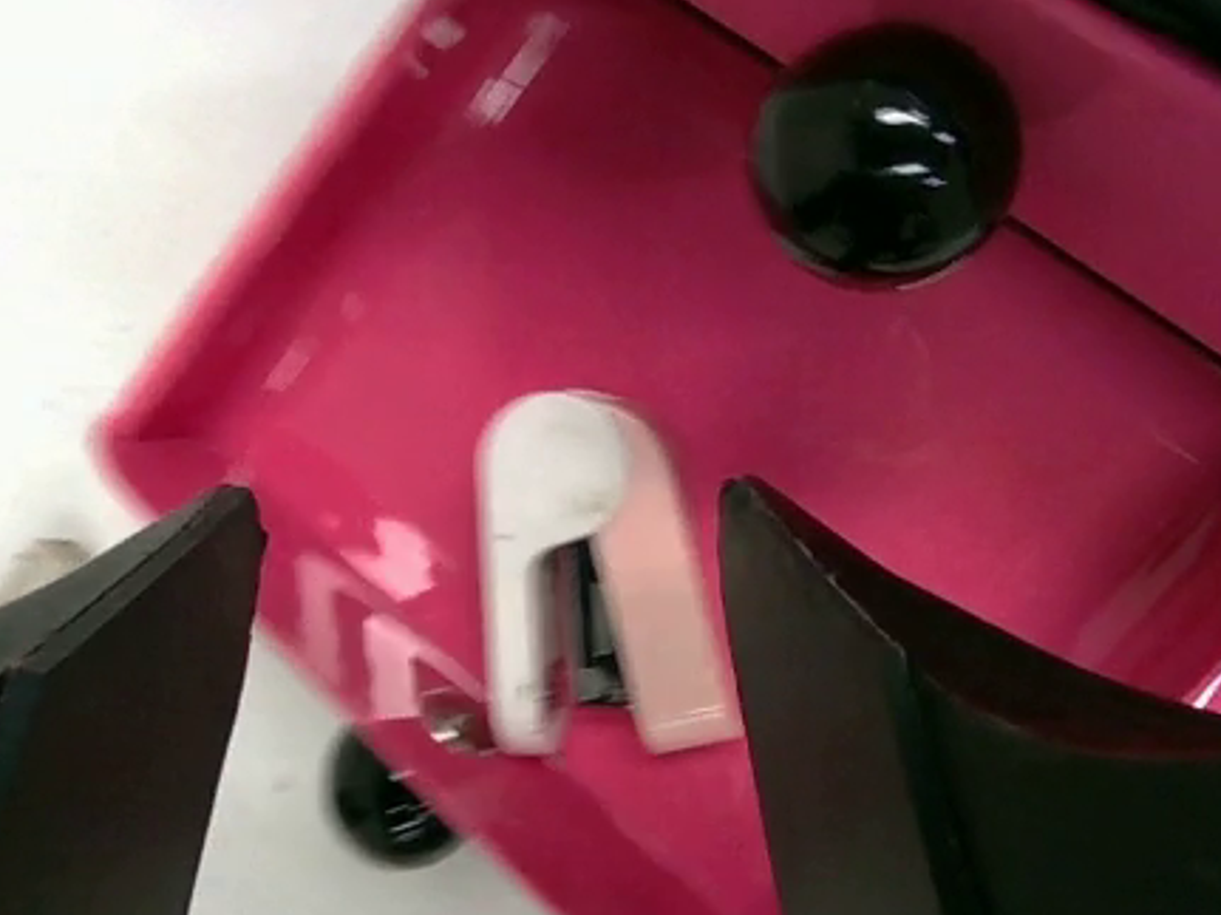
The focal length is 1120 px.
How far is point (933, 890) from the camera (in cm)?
7.2
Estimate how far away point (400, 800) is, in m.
0.197
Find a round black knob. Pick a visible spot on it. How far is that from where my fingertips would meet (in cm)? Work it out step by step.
Where the fingertips would meet: at (487, 505), depth ≈ 14.9 cm
Round black knob: at (890, 137), depth ≈ 12.1 cm
Ahead = object depth - fingertip depth = 12.1 - 14.9 = -2.8 cm
Right of the fingertips ≈ 4.5 cm
Down from the fingertips ≈ -4.3 cm
Distance = √(ahead² + right² + down²) = √((-2.8)² + 4.5² + (-4.3)²) = 6.8 cm
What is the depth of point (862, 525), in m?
0.205
